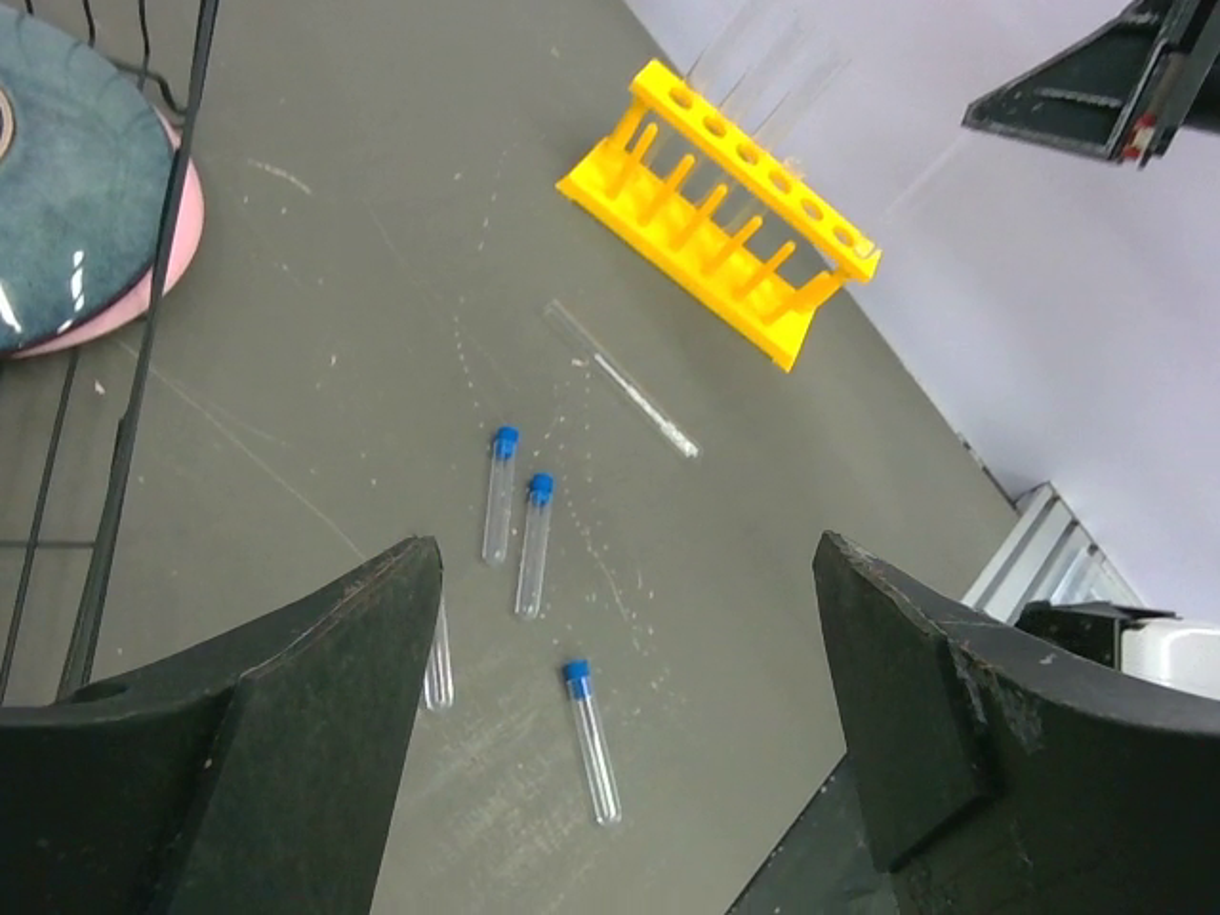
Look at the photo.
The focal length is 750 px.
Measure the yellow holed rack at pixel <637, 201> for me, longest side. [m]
Maybe 0.215 meters.
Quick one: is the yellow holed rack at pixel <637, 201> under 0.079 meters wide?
No
